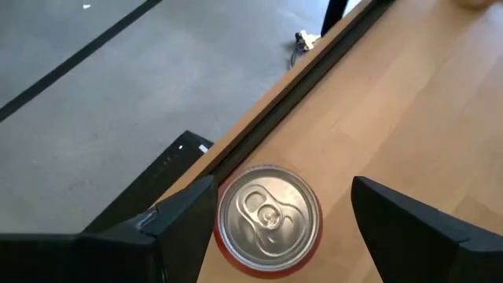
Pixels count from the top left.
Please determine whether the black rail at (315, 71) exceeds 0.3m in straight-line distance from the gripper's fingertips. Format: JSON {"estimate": false}
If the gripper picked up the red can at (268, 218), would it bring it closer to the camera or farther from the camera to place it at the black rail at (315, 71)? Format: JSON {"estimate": "farther"}
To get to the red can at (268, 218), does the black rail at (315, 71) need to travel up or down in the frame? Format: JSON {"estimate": "down"}
